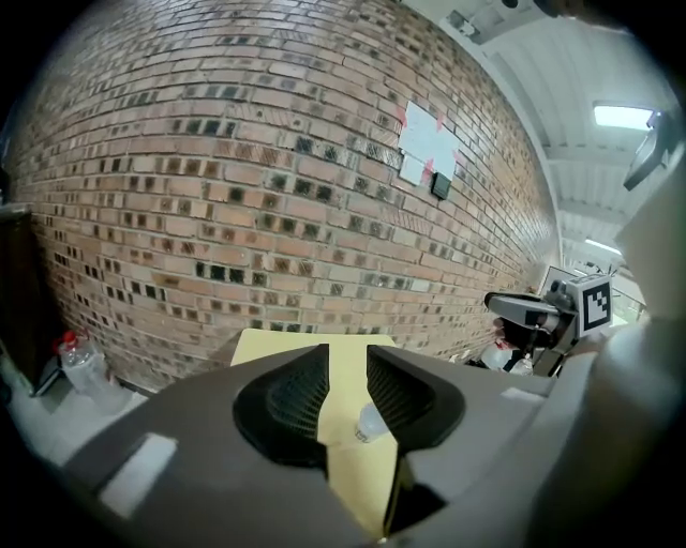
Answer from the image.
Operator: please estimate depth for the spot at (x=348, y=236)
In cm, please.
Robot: The distance from the camera to the spot at (x=348, y=236) is 51.8 cm.
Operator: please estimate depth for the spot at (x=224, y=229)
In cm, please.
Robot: The distance from the camera to the spot at (x=224, y=229) is 39.7 cm.
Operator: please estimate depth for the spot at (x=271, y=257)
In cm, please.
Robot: The distance from the camera to the spot at (x=271, y=257) is 46.7 cm.
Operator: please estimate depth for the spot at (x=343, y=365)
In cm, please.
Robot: The distance from the camera to the spot at (x=343, y=365) is 48.3 cm.
